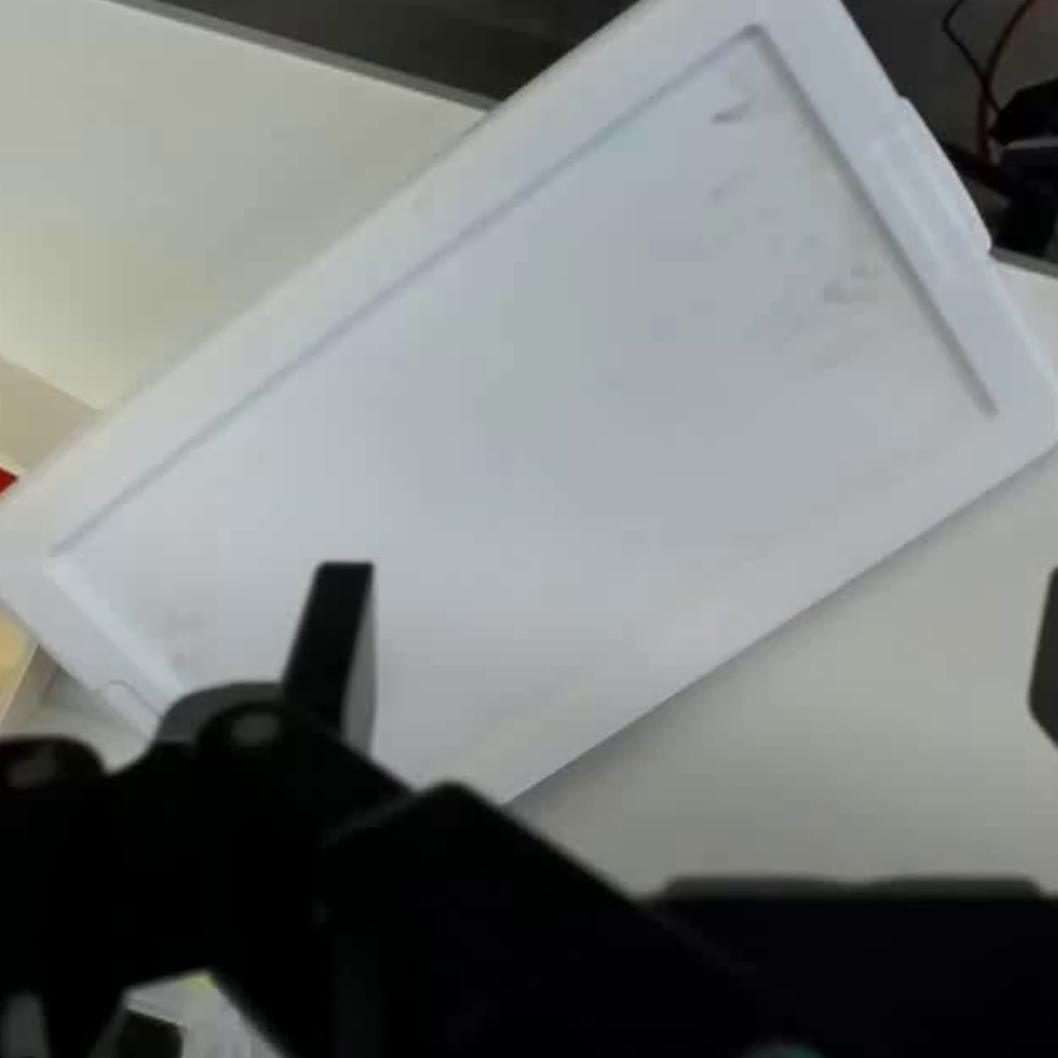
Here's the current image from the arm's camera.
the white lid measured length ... 0.330m
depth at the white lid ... 0.412m
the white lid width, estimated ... 0.200m
